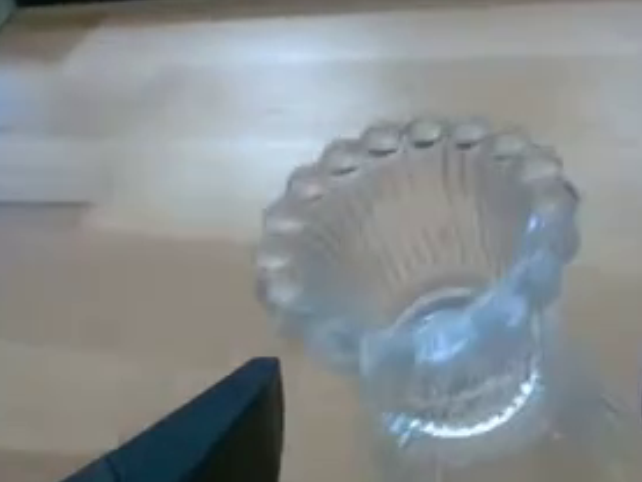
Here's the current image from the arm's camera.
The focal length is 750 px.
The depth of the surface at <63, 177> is 28.5 centimetres.
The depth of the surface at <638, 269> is 17.8 centimetres.
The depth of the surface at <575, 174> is 20.6 centimetres.
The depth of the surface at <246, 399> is 9.0 centimetres.
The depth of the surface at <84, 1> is 38.0 centimetres.
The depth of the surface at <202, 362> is 20.4 centimetres.
